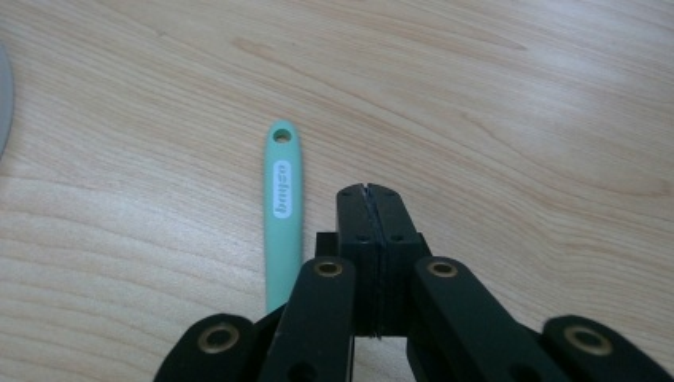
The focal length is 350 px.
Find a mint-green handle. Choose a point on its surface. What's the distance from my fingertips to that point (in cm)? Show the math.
Where the fingertips would meet: pixel (363, 210), depth ~ 11.2 cm
Mint-green handle: pixel (283, 207), depth ~ 12.9 cm
Forward = object depth - fingertip depth = 12.9 - 11.2 = 1.7 cm
Right of the fingertips ~ -2.8 cm
Down from the fingertips ~ 0.0 cm
Straight-line distance = sqrt(forward**2 + right**2 + down**2) = sqrt(1.7**2 + (-2.8)**2 + 0.0**2) = 3.3 cm
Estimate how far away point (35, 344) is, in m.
0.111
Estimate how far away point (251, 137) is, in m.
0.149
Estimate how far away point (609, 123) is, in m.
0.168
